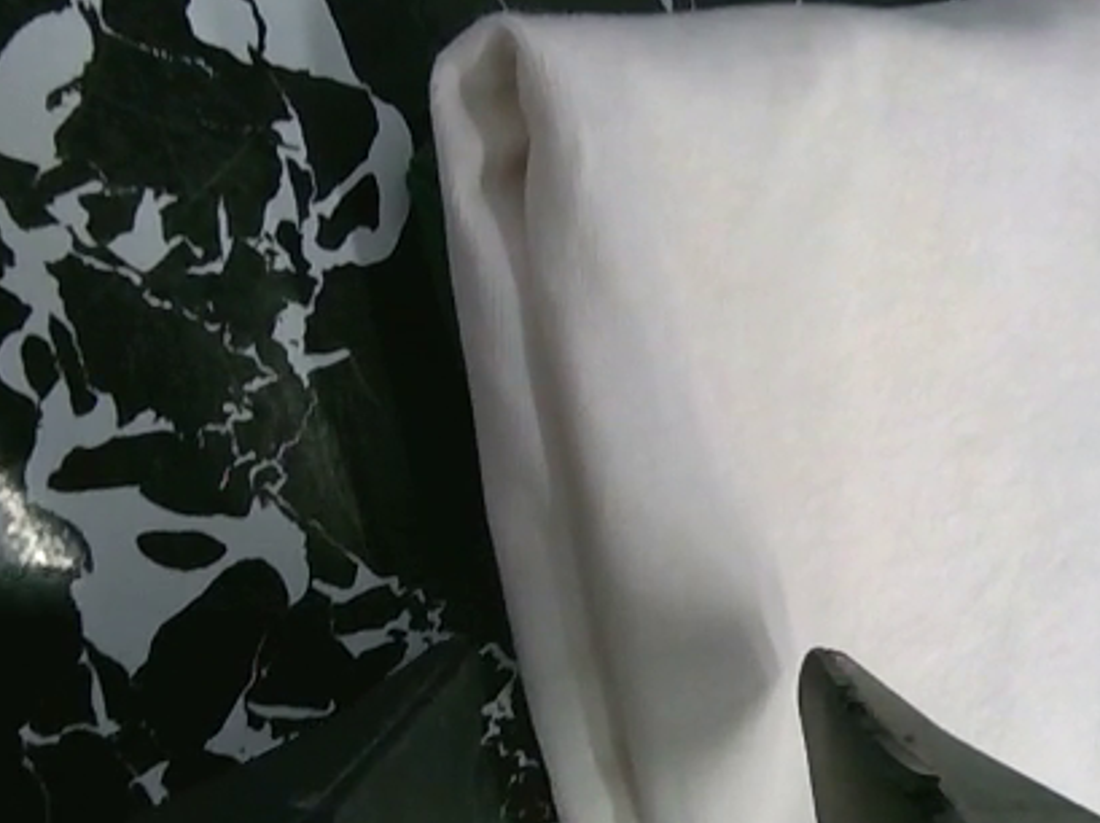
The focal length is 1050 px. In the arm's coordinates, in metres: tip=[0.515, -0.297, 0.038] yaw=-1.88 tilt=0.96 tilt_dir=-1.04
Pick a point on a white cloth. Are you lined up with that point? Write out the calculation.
White cloth: pixel (872, 316)
Going straight down, the gripper lands at: (633, 670)
Error right in the image ~ 0.033 m
Error up in the image ~ 0.049 m
Image right, in the arm's axes = (cos(yaw), sin(yaw)) = (cos(-1.88), sin(-1.88)) = (-0.304, -0.953)
Image up, in the arm's axes = (-sin(yaw), cos(yaw)) = (0.953, -0.304)
Move = error right * image right + error up * image up = 0.033 * (-0.304, -0.953) + 0.049 * (0.953, -0.304) = (0.037, -0.046) m
Target = tip + move = (0.515, -0.297) + (0.037, -0.046) = (0.552, -0.343) m
Distance to move = sqrt(0.037**2 + (-0.046)**2) = 0.059 m
Lined up (within 0.02 m)? 0.059 >= 0.02, so no
